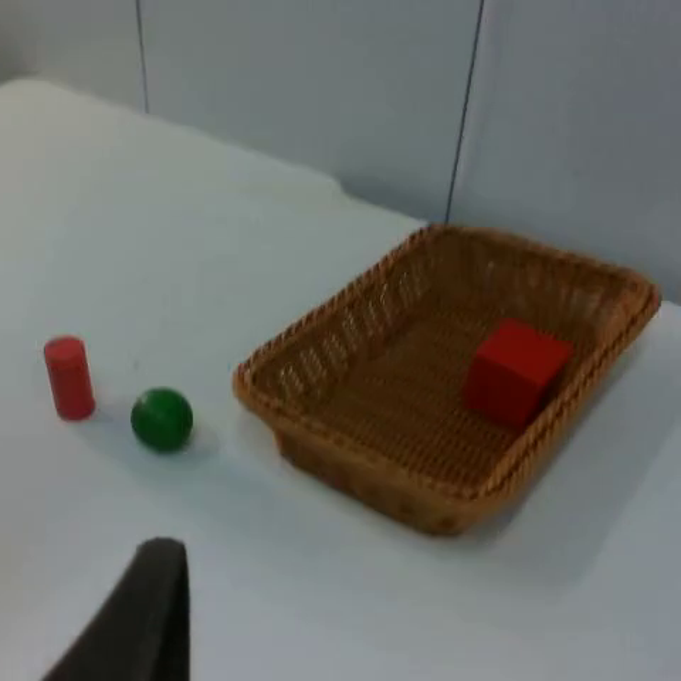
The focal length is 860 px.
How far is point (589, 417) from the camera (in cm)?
61.9
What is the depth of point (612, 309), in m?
0.660
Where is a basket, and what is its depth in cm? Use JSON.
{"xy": [355, 389], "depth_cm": 63.4}
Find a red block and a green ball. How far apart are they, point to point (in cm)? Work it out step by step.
Red block: at (518, 361), depth ~ 57.1 cm
Green ball: at (162, 412), depth ~ 58.3 cm
Offset across the image ~ 23.8 cm
Depth offset = 58.3 - 57.1 = 1.2 cm
Straight-line distance = sqrt(offset across the image**2 + depth offset**2) = sqrt(23.8**2 + 1.2**2) = 23.8 cm
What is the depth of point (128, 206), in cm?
88.2
